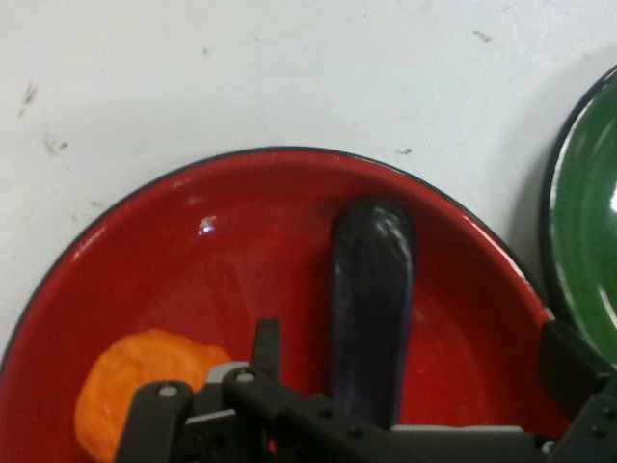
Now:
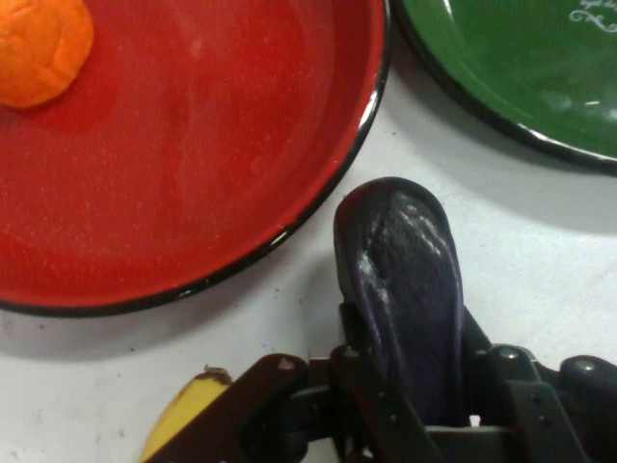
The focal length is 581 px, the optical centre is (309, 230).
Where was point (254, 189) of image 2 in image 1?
out of view
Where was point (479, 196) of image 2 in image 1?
out of view
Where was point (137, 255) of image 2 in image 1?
out of view
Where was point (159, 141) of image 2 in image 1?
out of view
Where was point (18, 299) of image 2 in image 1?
out of view
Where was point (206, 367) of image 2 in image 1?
out of view
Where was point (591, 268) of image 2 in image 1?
out of view
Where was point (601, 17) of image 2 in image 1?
out of view
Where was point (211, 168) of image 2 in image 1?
out of view
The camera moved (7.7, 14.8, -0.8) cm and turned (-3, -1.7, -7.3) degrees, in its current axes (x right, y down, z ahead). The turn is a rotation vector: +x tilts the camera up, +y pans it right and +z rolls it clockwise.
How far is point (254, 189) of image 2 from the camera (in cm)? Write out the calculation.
Same point in image 1: out of view, so can't triangulate
Depth ≈ 26.0 cm
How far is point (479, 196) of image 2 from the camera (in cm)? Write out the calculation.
Same point in image 1: out of view, so can't triangulate
Depth ≈ 25.2 cm
